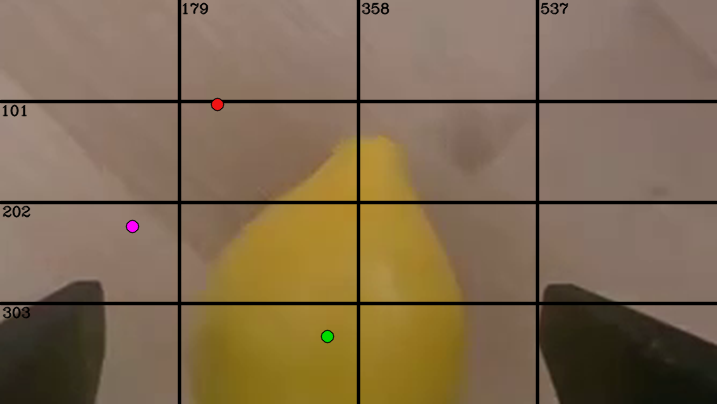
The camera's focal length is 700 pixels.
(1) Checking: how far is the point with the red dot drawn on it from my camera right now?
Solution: Approximately 135 mm.
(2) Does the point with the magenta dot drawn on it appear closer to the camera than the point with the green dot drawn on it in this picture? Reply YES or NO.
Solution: NO
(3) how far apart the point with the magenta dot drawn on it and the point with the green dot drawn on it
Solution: 56 mm or so.
